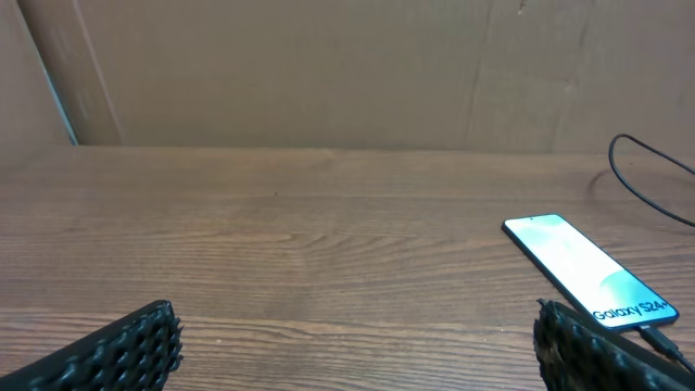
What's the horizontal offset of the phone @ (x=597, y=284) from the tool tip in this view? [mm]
232mm to the right.
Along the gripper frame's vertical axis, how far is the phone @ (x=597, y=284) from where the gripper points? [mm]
143mm down.
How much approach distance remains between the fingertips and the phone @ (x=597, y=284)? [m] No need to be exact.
0.19m.
